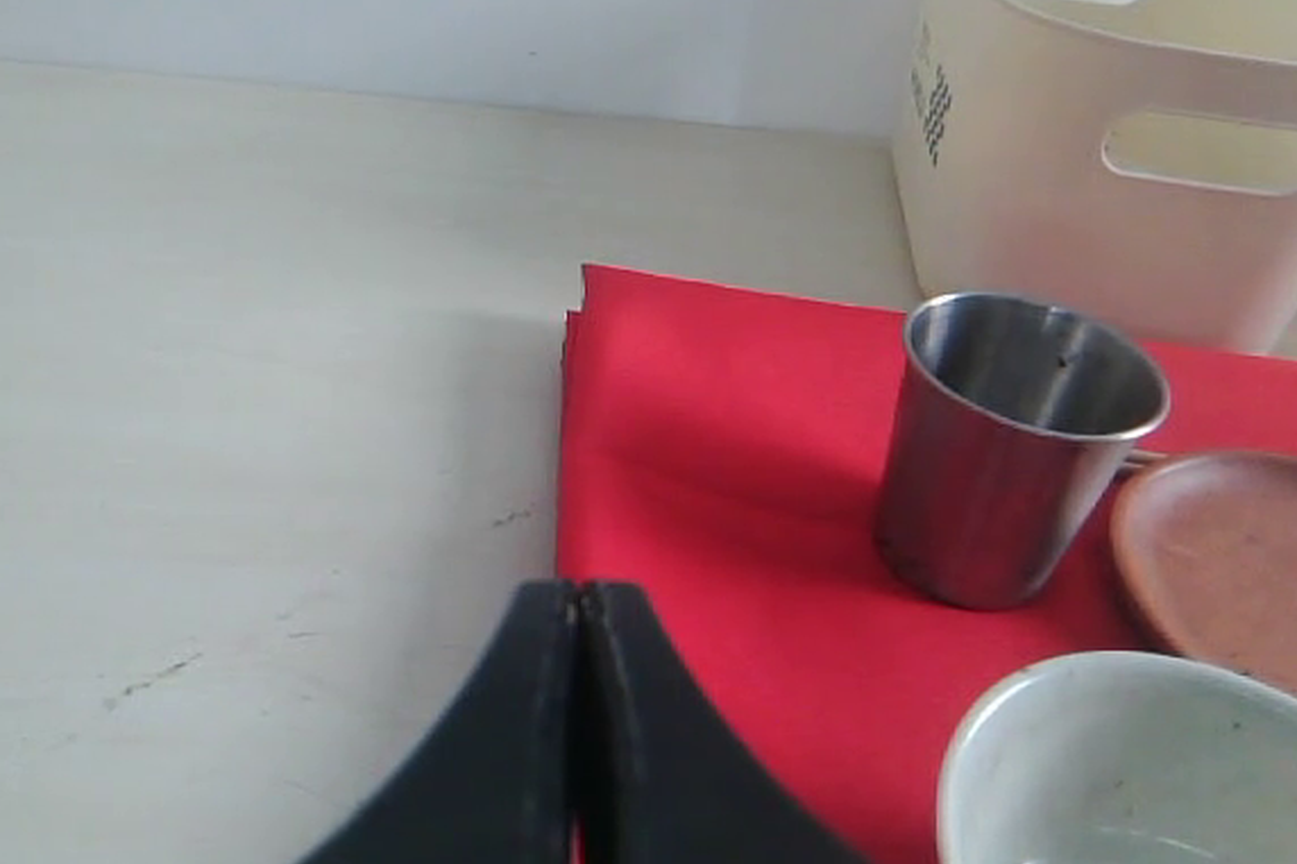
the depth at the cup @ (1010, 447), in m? 0.316
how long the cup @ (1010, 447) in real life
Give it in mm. 99
